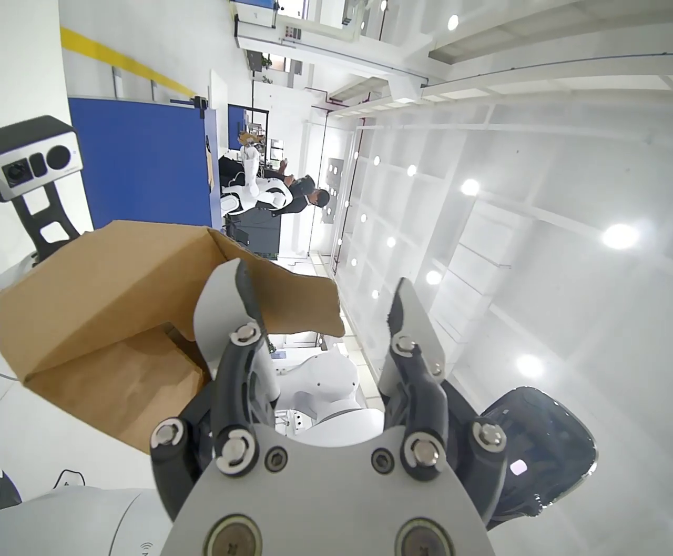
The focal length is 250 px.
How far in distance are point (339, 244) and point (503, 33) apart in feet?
18.75

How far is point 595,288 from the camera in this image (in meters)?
2.72

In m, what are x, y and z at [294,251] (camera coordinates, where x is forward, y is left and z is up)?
(7.729, 1.006, 1.036)

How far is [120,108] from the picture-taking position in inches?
31.37

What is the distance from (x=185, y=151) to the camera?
2.979ft

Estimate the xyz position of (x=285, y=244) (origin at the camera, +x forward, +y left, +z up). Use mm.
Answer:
(7535, 1266, 1232)

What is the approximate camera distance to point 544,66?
2697 mm

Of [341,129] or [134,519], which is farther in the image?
[341,129]

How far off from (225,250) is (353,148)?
8.07 meters

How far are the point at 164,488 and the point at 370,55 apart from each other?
669.3cm

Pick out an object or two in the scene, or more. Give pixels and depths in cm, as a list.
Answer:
- carton [115, 296]: 8.5 cm

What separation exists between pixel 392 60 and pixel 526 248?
4.46 metres

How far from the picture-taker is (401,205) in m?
5.62

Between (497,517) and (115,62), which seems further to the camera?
(115,62)

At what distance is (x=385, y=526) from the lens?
4.9 cm

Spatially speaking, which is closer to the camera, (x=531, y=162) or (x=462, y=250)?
(x=531, y=162)

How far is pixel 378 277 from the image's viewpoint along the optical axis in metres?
6.53

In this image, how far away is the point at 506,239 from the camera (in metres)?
3.85
